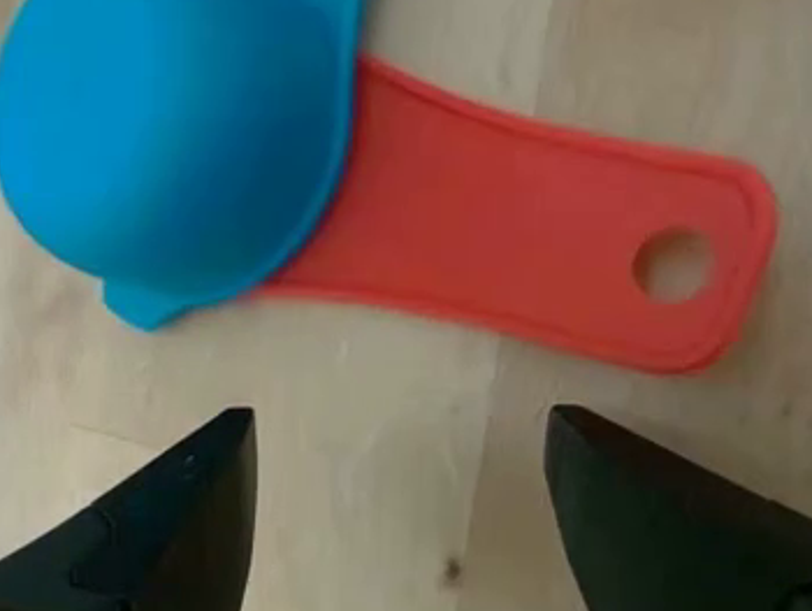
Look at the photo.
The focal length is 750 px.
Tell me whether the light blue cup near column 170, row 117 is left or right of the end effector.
The light blue cup near column 170, row 117? left.
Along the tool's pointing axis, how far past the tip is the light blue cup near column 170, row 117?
24 millimeters.
